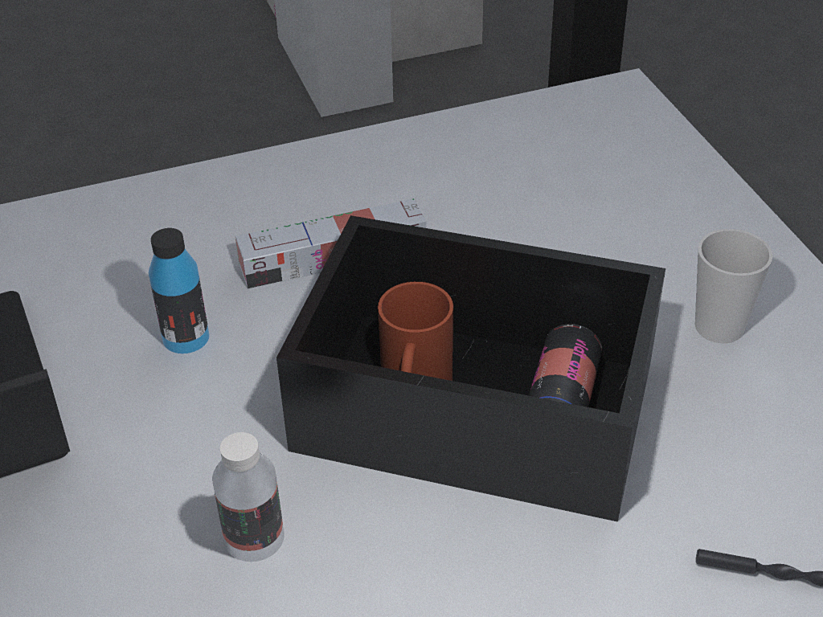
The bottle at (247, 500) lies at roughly 974 millimetres from the camera.
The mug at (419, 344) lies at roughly 1097 millimetres from the camera.
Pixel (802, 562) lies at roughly 1018 millimetres from the camera.
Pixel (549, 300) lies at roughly 1161 millimetres from the camera.
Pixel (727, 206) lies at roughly 1371 millimetres from the camera.
